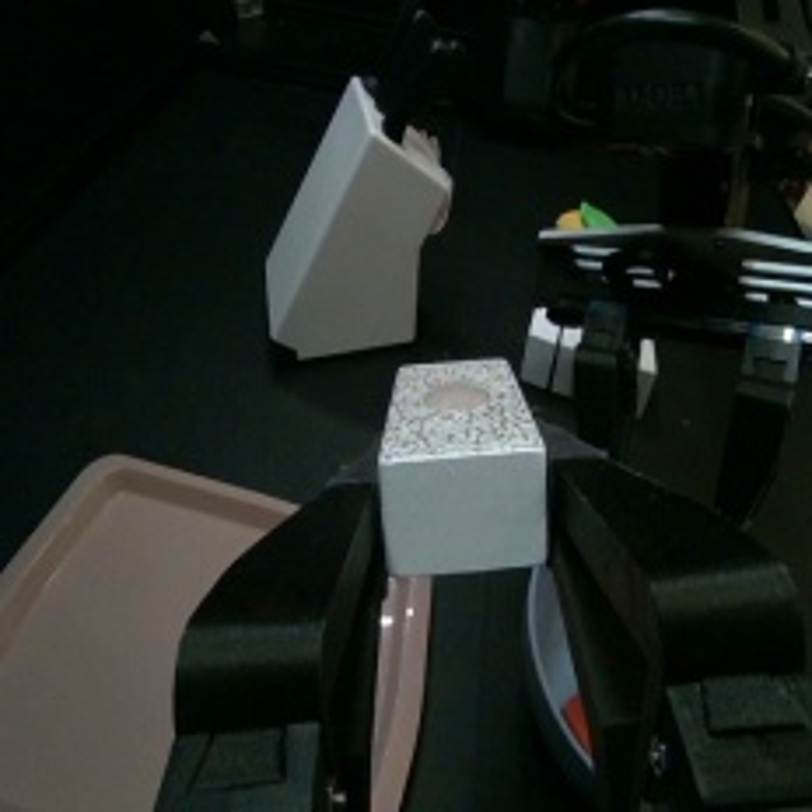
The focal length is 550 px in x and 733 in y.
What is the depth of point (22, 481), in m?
0.32
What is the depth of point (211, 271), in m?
0.44
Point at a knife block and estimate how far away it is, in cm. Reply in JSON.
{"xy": [344, 267], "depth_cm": 36.5}
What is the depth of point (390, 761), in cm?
24.0
